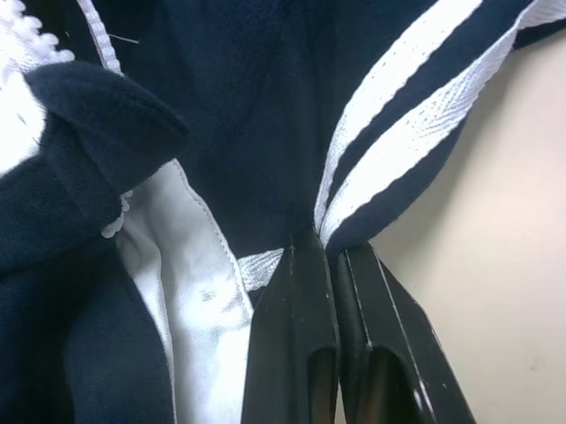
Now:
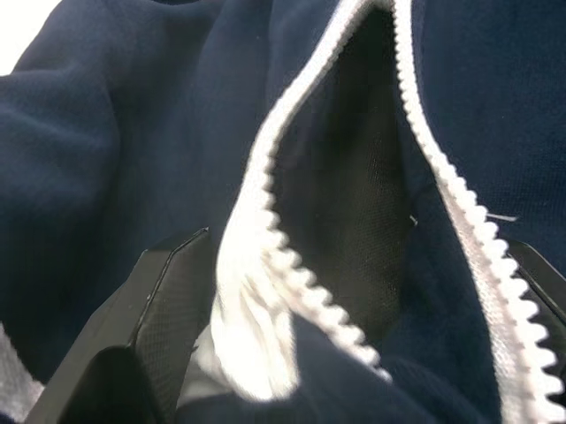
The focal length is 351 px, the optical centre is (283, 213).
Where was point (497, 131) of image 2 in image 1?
out of view
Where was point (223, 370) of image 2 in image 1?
out of view
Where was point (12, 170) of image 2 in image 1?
out of view
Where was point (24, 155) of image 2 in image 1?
out of view
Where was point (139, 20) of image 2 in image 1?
out of view
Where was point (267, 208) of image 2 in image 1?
out of view
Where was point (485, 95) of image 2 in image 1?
out of view
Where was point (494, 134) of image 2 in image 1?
out of view
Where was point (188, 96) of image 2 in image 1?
out of view
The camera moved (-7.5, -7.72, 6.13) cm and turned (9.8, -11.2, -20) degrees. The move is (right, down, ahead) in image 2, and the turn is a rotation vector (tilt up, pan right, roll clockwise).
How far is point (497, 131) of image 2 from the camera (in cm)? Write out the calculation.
Same point in image 1: out of view, so can't triangulate
Depth ≈ 9.6 cm
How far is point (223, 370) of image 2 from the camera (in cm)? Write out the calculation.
Same point in image 1: out of view, so can't triangulate
Depth ≈ 7.3 cm
